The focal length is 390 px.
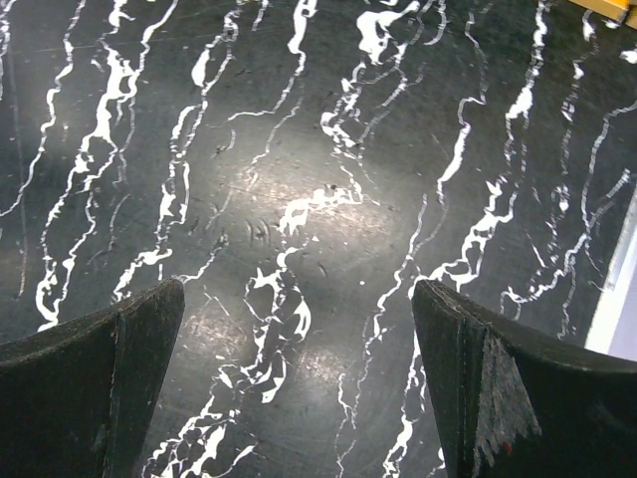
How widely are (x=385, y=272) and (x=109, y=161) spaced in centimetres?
21.3

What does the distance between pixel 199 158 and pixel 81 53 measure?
0.366ft

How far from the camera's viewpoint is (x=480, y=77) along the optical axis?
0.30 metres

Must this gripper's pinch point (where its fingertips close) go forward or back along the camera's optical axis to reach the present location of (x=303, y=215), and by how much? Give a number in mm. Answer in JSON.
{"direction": "forward", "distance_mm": 137}

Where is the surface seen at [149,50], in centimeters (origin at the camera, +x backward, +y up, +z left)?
(-27.8, 13.8, 12.2)

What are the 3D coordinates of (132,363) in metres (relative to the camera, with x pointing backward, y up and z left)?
(-0.105, -0.033, 0.050)

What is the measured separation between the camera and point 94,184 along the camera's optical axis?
275mm

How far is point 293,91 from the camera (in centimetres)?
28.6

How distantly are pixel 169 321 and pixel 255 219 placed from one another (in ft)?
0.51

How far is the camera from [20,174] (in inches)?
10.67

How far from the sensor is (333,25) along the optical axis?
288 mm

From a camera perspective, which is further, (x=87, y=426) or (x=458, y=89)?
(x=458, y=89)

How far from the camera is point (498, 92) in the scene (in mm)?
297

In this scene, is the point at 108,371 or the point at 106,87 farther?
the point at 106,87

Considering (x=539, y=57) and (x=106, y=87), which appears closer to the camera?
(x=106, y=87)

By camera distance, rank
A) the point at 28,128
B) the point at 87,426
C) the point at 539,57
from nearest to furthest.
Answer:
the point at 87,426
the point at 28,128
the point at 539,57

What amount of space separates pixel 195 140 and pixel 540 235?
0.27 metres

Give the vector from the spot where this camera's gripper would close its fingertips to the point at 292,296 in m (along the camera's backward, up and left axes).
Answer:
(-0.136, -0.022, 0.012)

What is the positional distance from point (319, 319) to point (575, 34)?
0.30 m

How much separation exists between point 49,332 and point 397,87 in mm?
272

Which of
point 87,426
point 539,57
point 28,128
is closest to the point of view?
point 87,426

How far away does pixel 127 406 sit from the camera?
0.337ft

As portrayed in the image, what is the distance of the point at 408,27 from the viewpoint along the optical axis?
29.3 centimetres

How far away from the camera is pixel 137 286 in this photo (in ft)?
0.91

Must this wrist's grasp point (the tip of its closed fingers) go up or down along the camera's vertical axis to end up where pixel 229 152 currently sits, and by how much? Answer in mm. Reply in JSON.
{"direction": "up", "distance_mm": 82}

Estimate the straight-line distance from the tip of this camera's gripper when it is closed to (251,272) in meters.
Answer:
0.14

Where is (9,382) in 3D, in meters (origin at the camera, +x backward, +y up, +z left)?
(-0.062, -0.022, 0.050)
